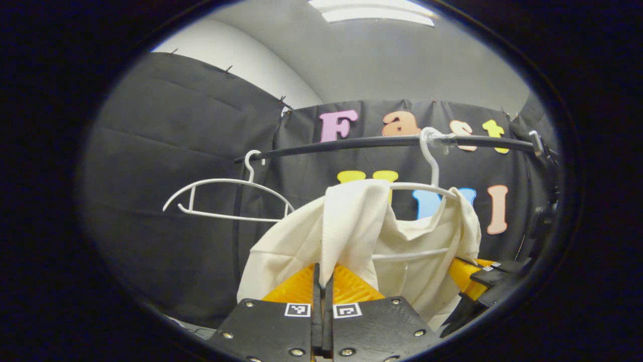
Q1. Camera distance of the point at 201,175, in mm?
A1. ~675 millimetres

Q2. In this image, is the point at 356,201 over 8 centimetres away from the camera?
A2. yes

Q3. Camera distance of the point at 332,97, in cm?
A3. ~229 centimetres

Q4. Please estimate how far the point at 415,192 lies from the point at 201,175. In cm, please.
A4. ~108 centimetres

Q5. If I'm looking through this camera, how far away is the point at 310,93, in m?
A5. ~2.05 metres

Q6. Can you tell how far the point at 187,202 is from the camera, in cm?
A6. ~59 centimetres

